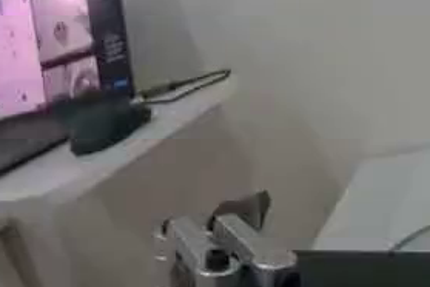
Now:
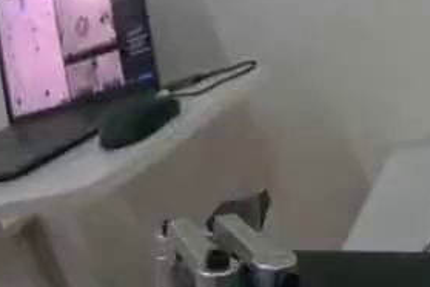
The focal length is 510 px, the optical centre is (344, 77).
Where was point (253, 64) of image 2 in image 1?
[227, 72]
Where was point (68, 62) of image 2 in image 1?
[45, 67]
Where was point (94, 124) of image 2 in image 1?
[70, 128]
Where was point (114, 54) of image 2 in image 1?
[91, 60]
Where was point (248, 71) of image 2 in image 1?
[222, 80]
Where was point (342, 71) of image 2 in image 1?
[316, 80]
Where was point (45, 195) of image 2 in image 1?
[21, 196]
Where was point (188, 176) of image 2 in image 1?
[165, 180]
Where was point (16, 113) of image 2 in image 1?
out of view
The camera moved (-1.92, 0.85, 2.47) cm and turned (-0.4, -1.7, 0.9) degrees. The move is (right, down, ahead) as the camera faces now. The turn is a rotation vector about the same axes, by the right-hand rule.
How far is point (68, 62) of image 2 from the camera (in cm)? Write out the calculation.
Match in image 1: (45, 67)
Lens distortion: small
With the camera's turn undone = (45, 67) rotated by (0.4, 1.7, -0.9) degrees = (65, 68)
Disparity in y = 68 - 62 = 6 px, too small to triangulate
Depth ~ 84.0 cm
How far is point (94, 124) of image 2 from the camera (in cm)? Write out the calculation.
Match in image 1: (70, 128)
Lens distortion: small
With the camera's turn undone = (70, 128) rotated by (0.4, 1.7, -0.9) degrees = (90, 128)
Disparity in x = 90 - 94 = -4 px, too small to triangulate
Depth ~ 66.6 cm
